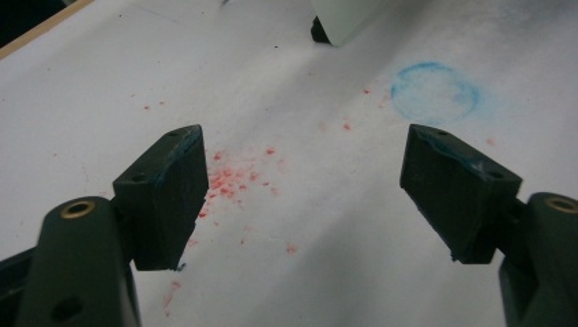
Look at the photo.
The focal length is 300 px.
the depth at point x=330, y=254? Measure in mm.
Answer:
133 millimetres from the camera.
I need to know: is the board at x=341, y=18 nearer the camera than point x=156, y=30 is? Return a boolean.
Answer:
True
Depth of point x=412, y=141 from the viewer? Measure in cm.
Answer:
Around 10.1 centimetres.
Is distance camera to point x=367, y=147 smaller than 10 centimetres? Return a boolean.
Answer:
False
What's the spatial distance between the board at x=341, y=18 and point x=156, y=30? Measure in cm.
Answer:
About 18.2 centimetres.
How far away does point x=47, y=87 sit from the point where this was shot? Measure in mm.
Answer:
Close to 265 millimetres.
